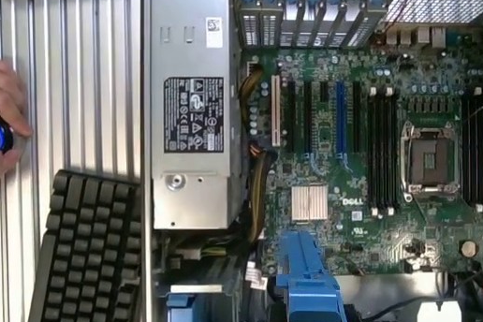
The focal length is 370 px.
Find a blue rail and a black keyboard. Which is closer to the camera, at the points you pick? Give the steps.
Blue rail: at (187, 317), depth ≈ 32.3 cm
Black keyboard: at (81, 286), depth ≈ 44.6 cm
Depths: 32.3 < 44.6
Answer: blue rail
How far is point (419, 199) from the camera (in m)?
0.473
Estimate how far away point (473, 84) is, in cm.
47.6
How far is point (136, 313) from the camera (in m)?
0.463
